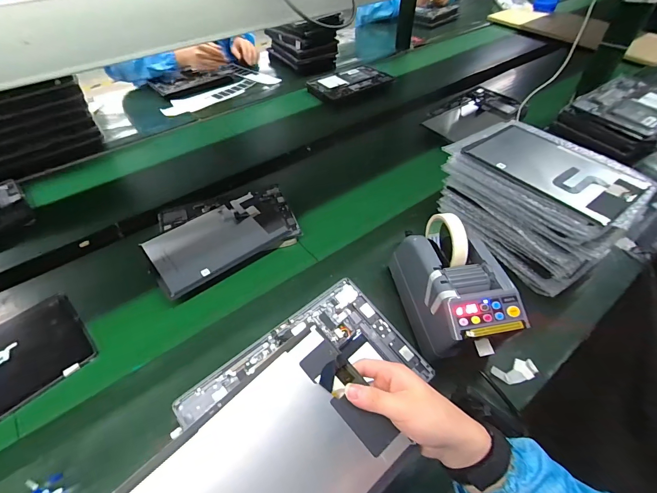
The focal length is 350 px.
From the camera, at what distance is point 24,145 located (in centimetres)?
85.4

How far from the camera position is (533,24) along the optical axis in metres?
1.628

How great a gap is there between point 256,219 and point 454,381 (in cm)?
46.6

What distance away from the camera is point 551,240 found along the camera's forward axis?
22.33 inches

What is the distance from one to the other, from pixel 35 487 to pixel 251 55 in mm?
1266

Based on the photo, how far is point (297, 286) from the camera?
2.042 feet

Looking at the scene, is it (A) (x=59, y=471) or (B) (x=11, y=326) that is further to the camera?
(B) (x=11, y=326)

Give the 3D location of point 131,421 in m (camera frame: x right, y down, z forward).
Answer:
(-0.273, 0.241, 0.482)

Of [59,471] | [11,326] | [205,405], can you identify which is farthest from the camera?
[11,326]

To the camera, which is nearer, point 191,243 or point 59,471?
point 59,471

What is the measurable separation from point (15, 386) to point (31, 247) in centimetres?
43.0

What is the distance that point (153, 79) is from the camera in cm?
119.5

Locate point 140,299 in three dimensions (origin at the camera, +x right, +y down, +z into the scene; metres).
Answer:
(-0.325, 0.091, 0.605)

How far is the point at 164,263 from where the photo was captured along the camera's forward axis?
0.632m

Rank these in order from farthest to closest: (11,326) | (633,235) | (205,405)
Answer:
(633,235) > (11,326) > (205,405)

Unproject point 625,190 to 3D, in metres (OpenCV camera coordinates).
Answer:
(0.469, -0.089, 0.551)

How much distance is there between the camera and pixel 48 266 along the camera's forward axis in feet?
2.218

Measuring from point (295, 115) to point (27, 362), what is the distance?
87.6 cm

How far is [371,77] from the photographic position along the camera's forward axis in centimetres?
119.3

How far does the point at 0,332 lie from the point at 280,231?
479 millimetres

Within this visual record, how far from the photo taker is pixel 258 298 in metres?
0.610

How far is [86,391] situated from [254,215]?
398 millimetres
